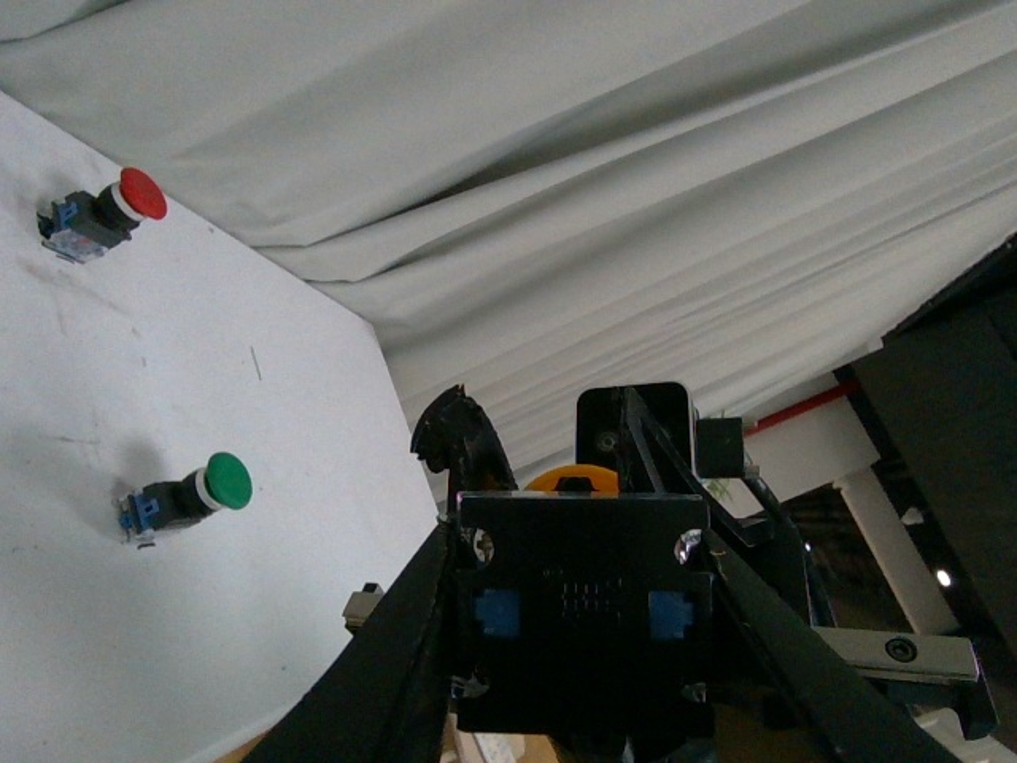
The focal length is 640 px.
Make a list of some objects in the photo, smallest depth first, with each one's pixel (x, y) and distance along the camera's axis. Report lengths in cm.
green push button: [229, 482]; 39.2 cm
red push button: [137, 188]; 42.6 cm
white curtain: [531, 205]; 82.0 cm

